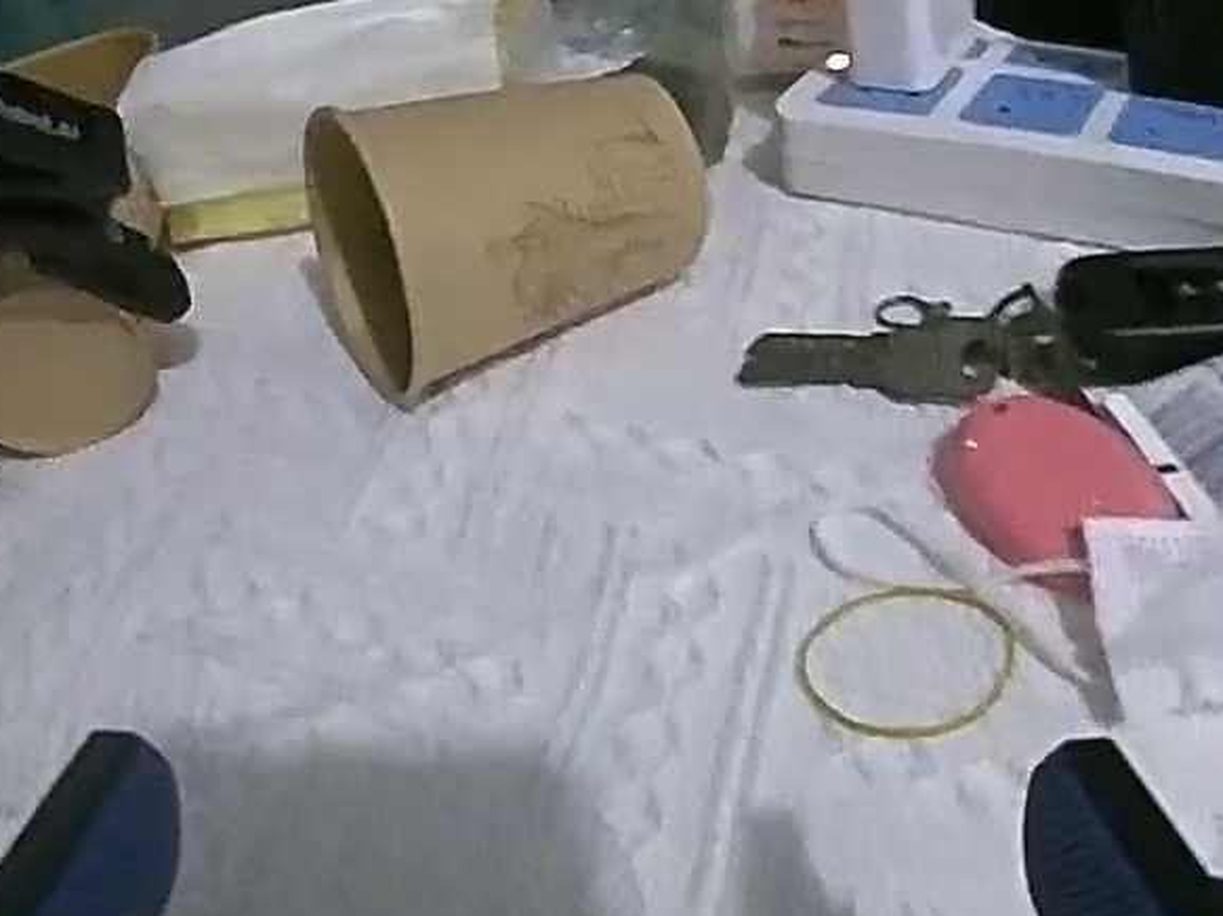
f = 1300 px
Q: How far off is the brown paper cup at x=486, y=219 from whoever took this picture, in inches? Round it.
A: 11 in
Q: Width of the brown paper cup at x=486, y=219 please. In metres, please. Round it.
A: 0.06 m
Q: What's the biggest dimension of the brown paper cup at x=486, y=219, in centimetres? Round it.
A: 10 cm
